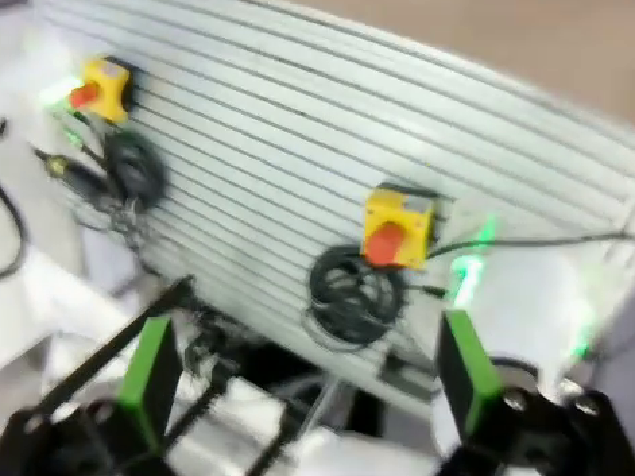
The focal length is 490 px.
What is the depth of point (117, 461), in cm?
8.0
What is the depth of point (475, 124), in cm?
50.8
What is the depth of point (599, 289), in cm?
49.4
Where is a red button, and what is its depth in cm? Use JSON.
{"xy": [386, 240], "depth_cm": 52.0}
